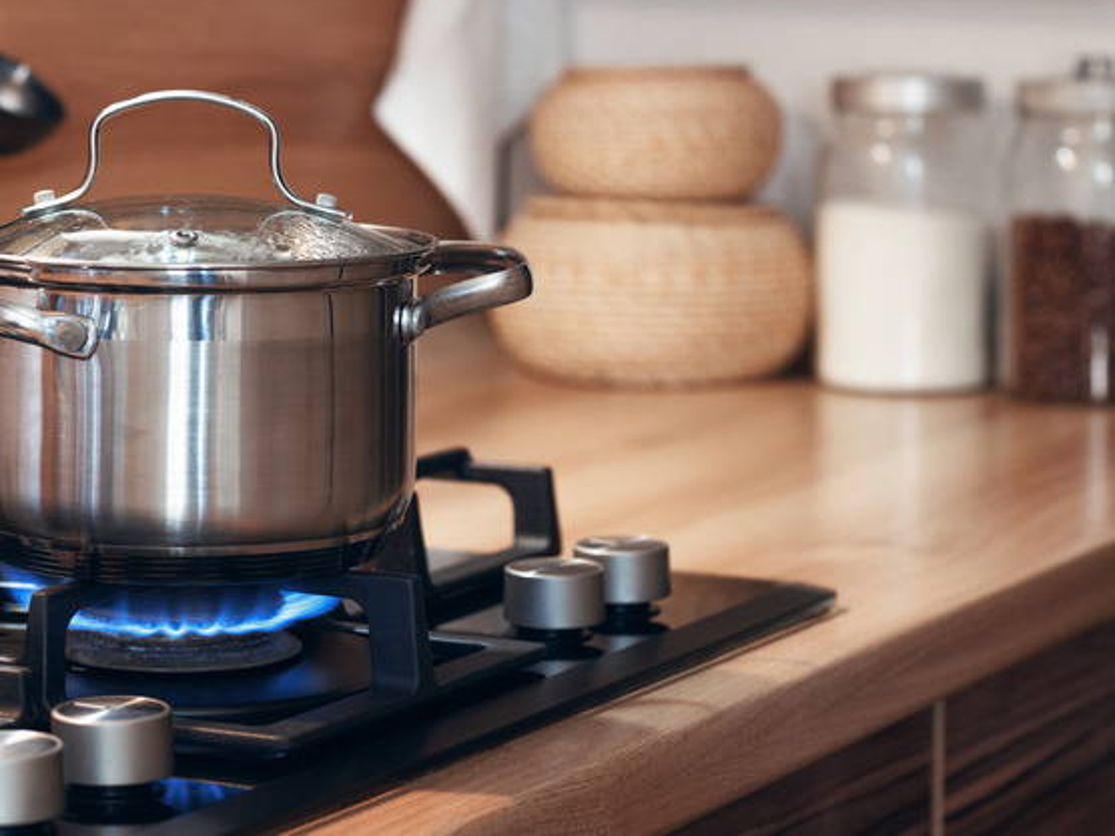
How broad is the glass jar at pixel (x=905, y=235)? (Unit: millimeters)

105 millimeters.

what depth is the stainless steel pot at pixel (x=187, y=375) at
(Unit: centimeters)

117.6 centimeters.

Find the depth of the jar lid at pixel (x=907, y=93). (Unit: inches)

76.9 inches.

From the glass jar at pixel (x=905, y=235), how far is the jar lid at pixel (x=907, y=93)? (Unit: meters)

0.089 meters.

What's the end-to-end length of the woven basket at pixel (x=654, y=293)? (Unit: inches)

8.1 inches.

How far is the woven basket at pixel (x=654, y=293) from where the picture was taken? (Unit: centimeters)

200.1 centimeters.

